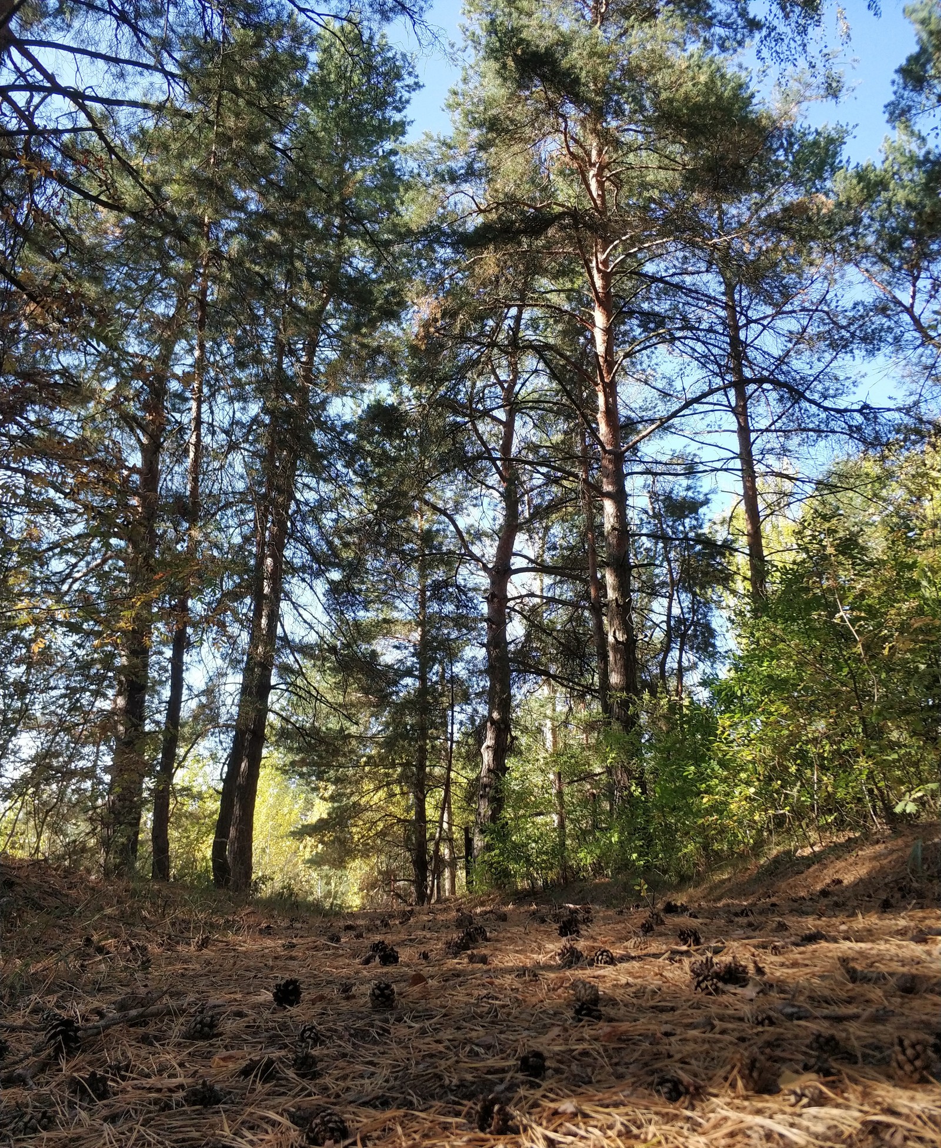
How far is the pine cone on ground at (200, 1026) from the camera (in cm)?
242.8
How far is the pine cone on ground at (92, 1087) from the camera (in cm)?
205.3
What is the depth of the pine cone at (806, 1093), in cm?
148.9
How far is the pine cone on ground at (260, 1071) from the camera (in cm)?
207.8
